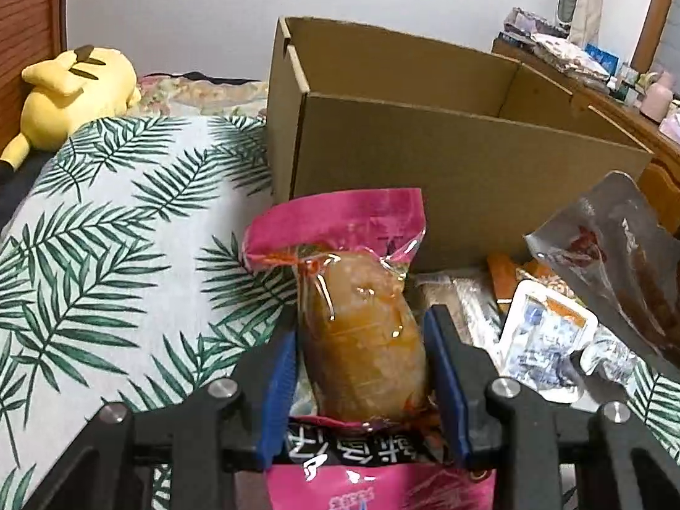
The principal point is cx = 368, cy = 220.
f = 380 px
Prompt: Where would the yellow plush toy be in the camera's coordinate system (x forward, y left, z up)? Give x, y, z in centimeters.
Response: 67.8, 67.5, 31.7

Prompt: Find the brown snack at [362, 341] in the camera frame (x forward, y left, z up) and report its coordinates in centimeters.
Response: 9.4, 0.1, -3.2

